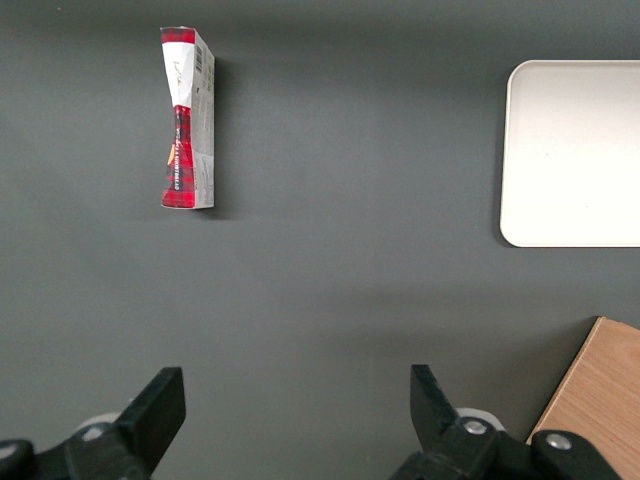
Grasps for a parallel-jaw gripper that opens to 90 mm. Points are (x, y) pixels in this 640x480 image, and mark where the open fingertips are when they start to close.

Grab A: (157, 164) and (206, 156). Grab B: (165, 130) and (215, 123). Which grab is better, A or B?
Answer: B

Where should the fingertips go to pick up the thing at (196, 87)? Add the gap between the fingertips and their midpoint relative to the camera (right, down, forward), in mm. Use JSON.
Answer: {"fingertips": [[162, 118], [214, 121]], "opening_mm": 65, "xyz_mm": [-168, -157, 484]}

